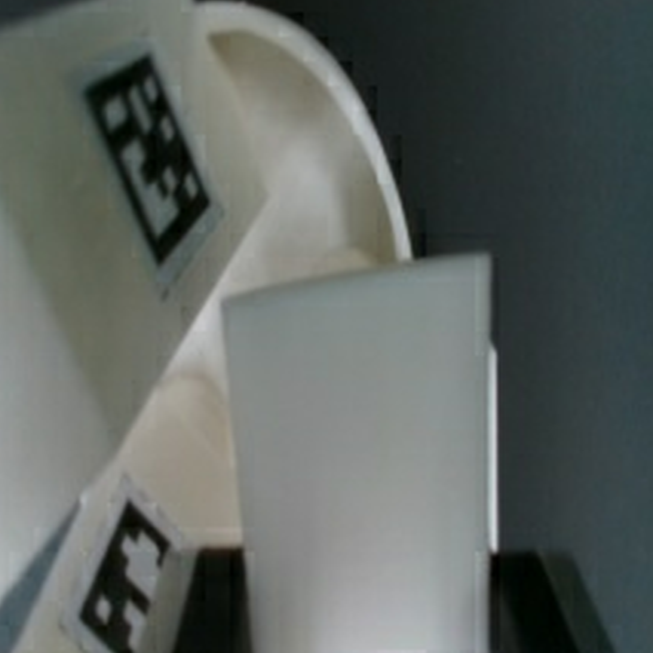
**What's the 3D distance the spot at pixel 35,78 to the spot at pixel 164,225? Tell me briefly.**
Between the spot at pixel 35,78 and the spot at pixel 164,225, the distance is 2.3 centimetres.

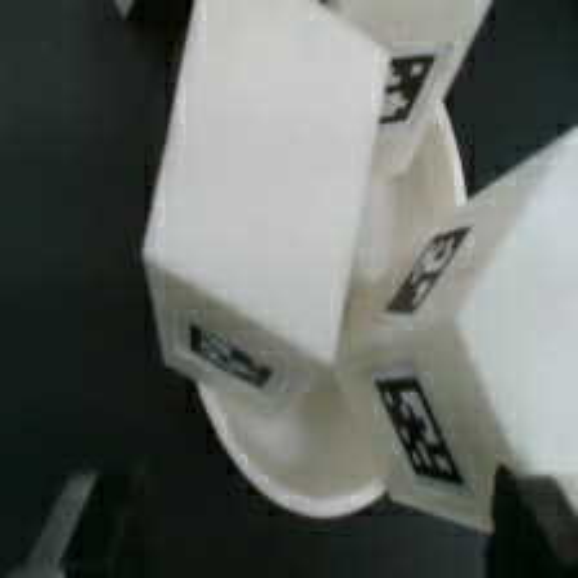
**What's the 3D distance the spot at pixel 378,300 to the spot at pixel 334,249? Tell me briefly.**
Between the spot at pixel 378,300 and the spot at pixel 334,249, the distance is 6.9 centimetres.

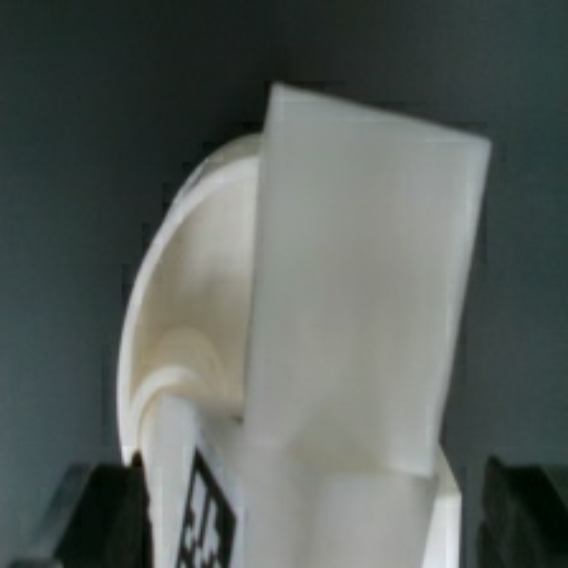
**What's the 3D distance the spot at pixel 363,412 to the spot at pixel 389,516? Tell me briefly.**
Between the spot at pixel 363,412 and the spot at pixel 389,516, the distance is 1.3 centimetres.

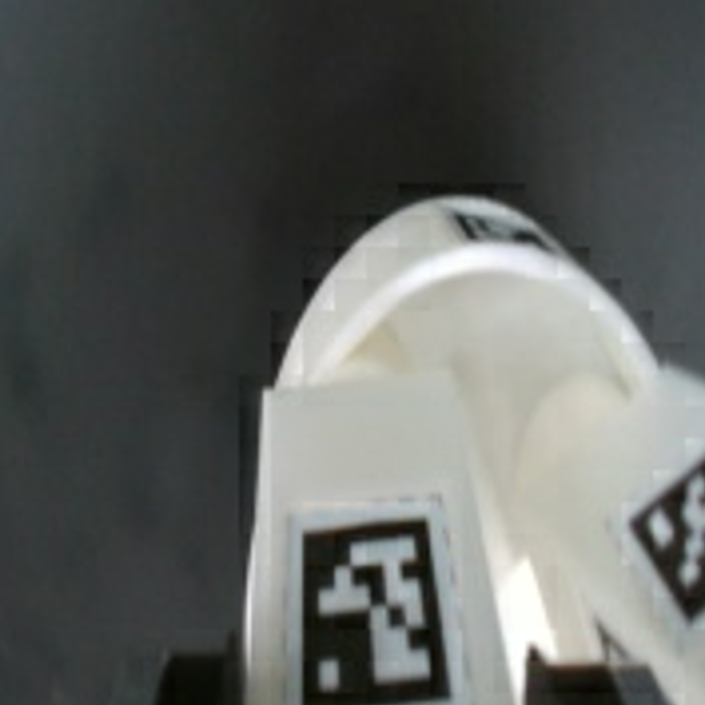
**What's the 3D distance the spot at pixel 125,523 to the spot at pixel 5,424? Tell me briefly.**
Between the spot at pixel 125,523 and the spot at pixel 5,424, the distance is 3.3 centimetres.

